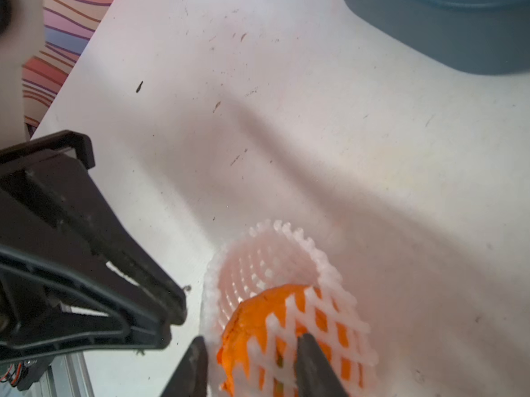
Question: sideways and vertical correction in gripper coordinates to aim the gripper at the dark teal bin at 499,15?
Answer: Right: 8.8 centimetres, then up: 8.8 centimetres

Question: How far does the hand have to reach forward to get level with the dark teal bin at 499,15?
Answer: 6.1 centimetres

